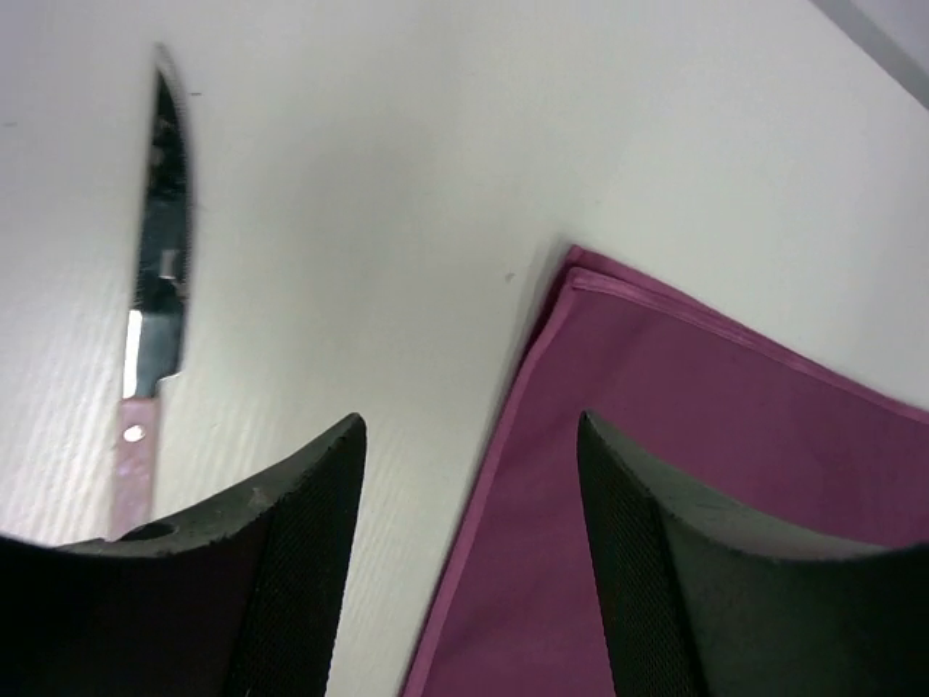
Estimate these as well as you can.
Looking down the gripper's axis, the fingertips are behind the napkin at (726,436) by 86 mm.
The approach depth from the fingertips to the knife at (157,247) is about 73 mm.
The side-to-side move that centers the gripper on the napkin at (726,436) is 145 mm right.
